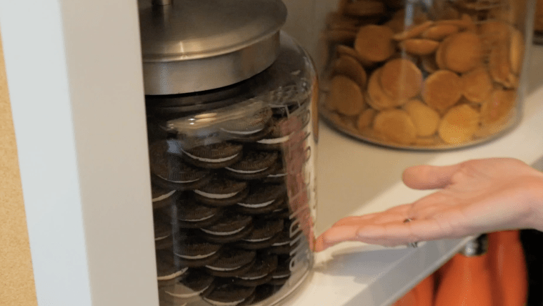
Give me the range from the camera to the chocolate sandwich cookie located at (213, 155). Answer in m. Maybe 0.680 m.
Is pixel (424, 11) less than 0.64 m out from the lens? No
